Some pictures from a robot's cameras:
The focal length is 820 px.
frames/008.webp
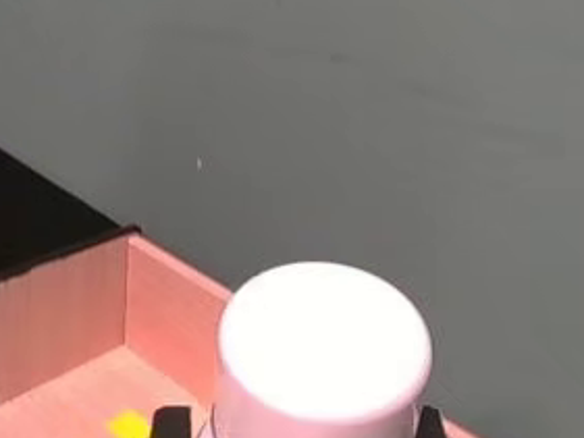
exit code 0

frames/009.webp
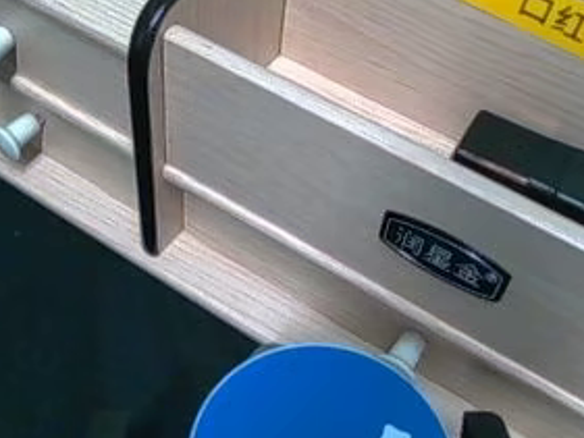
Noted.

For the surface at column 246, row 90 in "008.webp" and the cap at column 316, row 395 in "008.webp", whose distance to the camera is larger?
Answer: surface at column 246, row 90 in "008.webp"
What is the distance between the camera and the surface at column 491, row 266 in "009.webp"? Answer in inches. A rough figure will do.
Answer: 7
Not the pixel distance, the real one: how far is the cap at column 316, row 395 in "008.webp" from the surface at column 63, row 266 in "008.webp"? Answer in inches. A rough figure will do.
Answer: 8
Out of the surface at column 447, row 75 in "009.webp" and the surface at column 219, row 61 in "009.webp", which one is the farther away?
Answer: surface at column 447, row 75 in "009.webp"
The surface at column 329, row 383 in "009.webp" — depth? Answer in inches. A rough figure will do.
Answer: 7
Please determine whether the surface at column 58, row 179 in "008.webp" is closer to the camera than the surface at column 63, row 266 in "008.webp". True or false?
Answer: false
